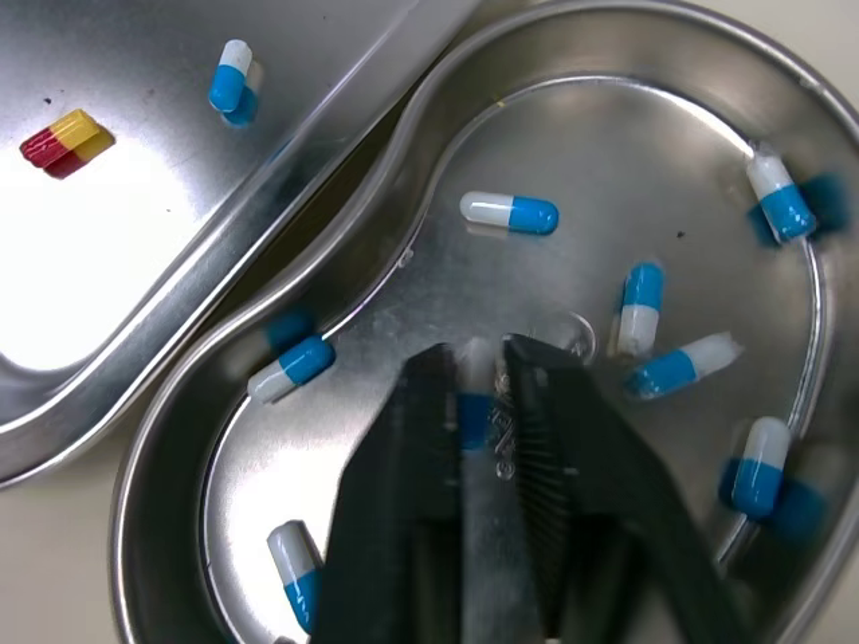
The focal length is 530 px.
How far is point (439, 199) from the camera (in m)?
0.12
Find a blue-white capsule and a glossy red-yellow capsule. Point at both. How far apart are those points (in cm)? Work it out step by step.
Blue-white capsule: at (514, 213), depth ≈ 12.2 cm
Glossy red-yellow capsule: at (75, 128), depth ≈ 13.7 cm
Difference in the image plane ≈ 11.6 cm
Depth difference = 13.7 − 12.2 = 1.5 cm
Straight-line distance = √(difference in the image plane² + depth difference²) = √(11.6² + 1.5²) = 11.7 cm
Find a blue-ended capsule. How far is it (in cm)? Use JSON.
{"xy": [228, 83], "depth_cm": 13.6}
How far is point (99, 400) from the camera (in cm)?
10.0
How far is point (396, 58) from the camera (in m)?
0.12
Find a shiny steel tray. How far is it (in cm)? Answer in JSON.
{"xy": [622, 113], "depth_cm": 12.4}
